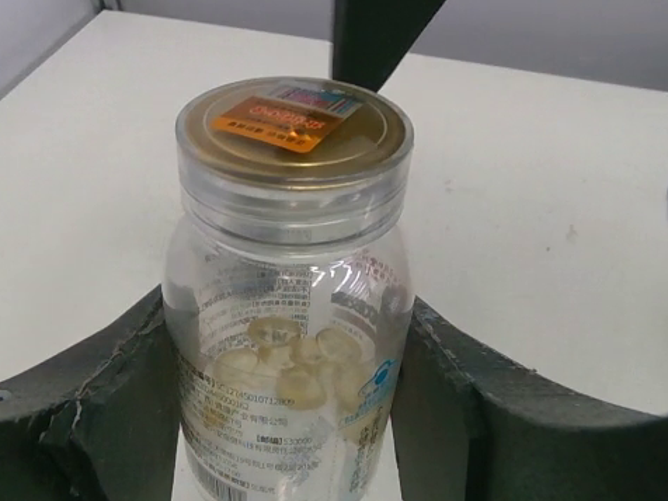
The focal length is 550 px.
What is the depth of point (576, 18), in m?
0.526
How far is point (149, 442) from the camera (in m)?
0.103
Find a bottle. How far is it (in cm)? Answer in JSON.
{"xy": [289, 295], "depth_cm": 9.0}
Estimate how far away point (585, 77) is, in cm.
56.3
